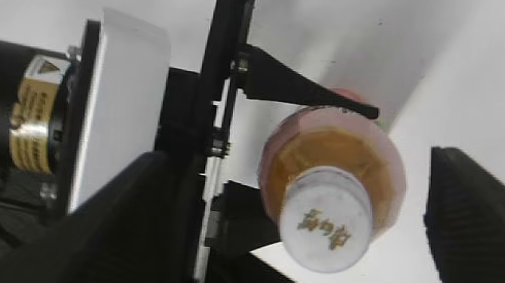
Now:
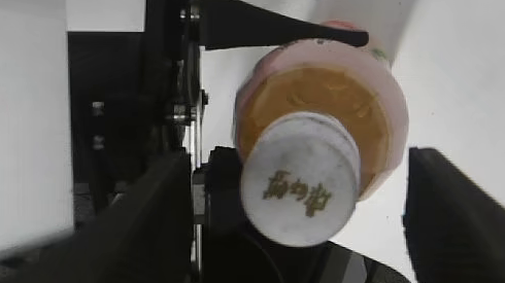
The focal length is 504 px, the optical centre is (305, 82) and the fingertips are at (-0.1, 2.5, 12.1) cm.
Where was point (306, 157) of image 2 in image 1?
[335, 202]
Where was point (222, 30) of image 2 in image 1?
[261, 84]
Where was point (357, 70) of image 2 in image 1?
[372, 139]
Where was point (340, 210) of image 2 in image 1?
[356, 249]
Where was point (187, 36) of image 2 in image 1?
[233, 84]
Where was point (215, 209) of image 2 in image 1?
[229, 236]
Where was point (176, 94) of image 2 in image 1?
[215, 130]
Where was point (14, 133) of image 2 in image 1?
[116, 136]
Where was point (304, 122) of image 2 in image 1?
[335, 175]
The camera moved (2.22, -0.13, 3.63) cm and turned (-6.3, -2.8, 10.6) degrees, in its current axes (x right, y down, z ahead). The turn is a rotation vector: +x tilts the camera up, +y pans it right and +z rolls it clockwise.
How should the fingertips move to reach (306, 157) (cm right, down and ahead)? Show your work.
Match in image 1: (335, 202)
Lens distortion: small
Without the rotation = (335, 202) rotated by (6.3, 2.8, -10.6) degrees = (375, 136)
Shift in x = 375 - 306 = 69 px
Pixels from centre = 375 - 305 = 70 px
Depth = (focal length * move right - pixels from centre * move ahead) / shift = (504 * 2.22 - 70 * 3.63) / 69 = (1118.88 - 254.1) / 69 = 864.78 / 69 = 12.5 cm
Right of the camera = (x - centre x) * depth / focal length = (306 - 305) * 12.5 / 504 = 0.0 cm
Down from the camera = (y - centre y) * depth / focal length = (157 - 82) * 12.5 / 504 = 1.9 cm
Offset = (right, down, depth) - fingertips = (0.0, 1.9, 12.5) - (-0.1, 2.5, 12.1) = (0.1, -0.6, 0.4) cm
Is that point where the fingertips would close? maybe
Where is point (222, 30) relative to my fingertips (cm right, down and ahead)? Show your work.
Match in image 1: (261, 84)
Lens distortion: small
Without the rotation = (261, 84) rotated by (6.3, 2.8, -10.6) degrees = (281, 35)
Shift in x = 281 - 222 = 59 px
Pixels from centre = 281 - 305 = -24 px
Depth = (focal length * move right - pixels from centre * move ahead) / shift = (504 * 2.22 - (-24) * 3.63) / 59 = (1118.88 - (-87.12)) / 59 = 1206 / 59 = 20.4 cm
Right of the camera = (x - centre x) * depth / focal length = (222 - 305) * 20.4 / 504 = -3.4 cm
Down from the camera = (y - centre y) * depth / focal length = (30 - 82) * 20.4 / 504 = -2.1 cm
Offset = (right, down, depth) - fingertips = (-3.4, -2.1, 20.4) - (-0.1, 2.5, 12.1) = (-3.3, -4.6, 8.3) cm
Is that point where the fingertips would close? no
